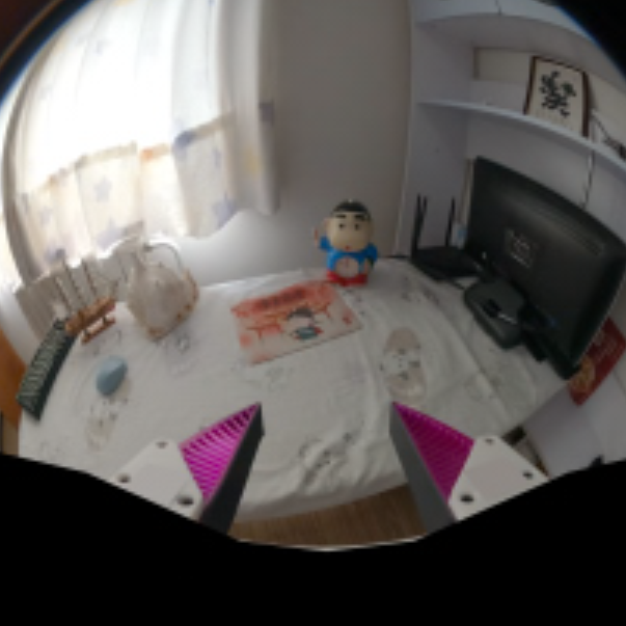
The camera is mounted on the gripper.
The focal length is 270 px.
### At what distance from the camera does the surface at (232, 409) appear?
From the lens, the surface at (232, 409) is about 44.7 cm away.

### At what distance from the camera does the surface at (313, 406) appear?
From the lens, the surface at (313, 406) is about 45.9 cm away.

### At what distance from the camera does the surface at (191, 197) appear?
From the lens, the surface at (191, 197) is about 64.2 cm away.

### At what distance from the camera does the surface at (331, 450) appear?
From the lens, the surface at (331, 450) is about 39.7 cm away.

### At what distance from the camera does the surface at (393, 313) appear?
From the lens, the surface at (393, 313) is about 64.1 cm away.

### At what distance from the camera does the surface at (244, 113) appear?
From the lens, the surface at (244, 113) is about 60.3 cm away.

